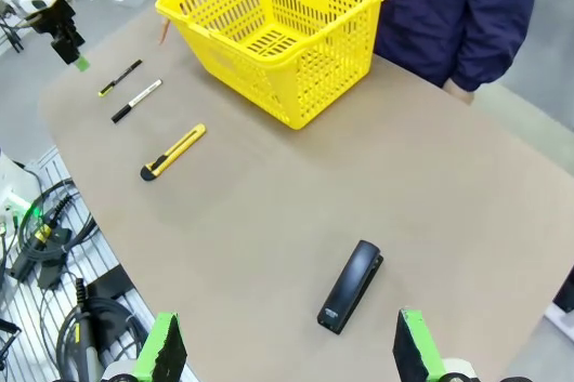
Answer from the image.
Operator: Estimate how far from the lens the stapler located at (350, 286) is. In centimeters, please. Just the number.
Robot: 46.0
